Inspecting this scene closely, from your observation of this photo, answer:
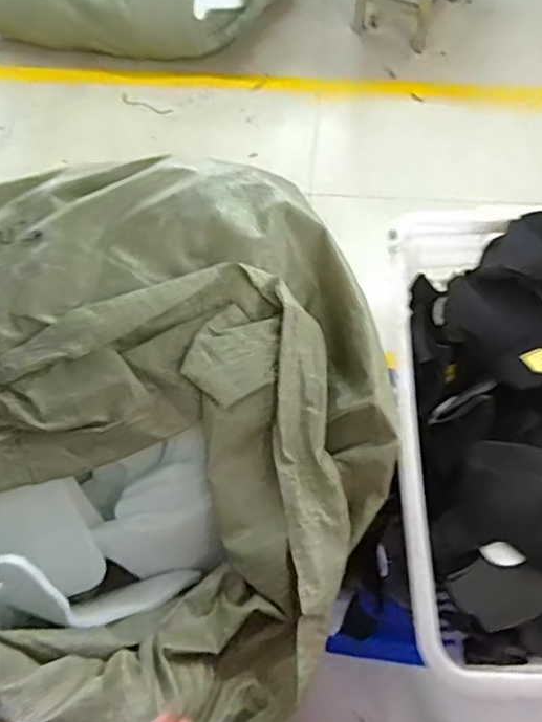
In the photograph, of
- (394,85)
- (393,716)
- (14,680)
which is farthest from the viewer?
(394,85)

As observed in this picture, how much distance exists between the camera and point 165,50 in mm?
1579

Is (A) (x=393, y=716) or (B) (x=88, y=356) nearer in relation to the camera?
(B) (x=88, y=356)

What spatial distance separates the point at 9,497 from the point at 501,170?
140.9cm

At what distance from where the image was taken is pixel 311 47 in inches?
62.76

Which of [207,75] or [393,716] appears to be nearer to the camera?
[393,716]

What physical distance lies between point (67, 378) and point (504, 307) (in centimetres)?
51.1

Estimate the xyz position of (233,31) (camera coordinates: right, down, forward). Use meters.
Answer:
(-0.097, -0.861, 1.564)

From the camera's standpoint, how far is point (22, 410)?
0.647 m

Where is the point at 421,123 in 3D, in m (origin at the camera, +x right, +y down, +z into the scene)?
(0.403, -0.634, 1.561)

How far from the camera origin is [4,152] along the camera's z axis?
1.543 meters

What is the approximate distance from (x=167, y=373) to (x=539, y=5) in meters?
1.702

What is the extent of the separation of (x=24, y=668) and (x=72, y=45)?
156.5cm

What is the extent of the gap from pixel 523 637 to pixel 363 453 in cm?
24.9

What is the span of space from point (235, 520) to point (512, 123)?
1338 millimetres

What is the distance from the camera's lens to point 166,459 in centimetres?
72.5

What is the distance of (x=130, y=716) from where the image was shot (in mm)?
551

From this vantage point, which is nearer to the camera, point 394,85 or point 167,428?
point 167,428

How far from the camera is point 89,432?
2.198ft

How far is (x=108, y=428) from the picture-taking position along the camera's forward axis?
67.5cm

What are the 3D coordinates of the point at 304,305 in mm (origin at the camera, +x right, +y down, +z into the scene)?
(40, -65, 702)

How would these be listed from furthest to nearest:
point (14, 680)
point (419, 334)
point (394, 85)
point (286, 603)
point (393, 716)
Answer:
point (394, 85)
point (393, 716)
point (419, 334)
point (286, 603)
point (14, 680)

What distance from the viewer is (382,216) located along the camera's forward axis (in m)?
1.401
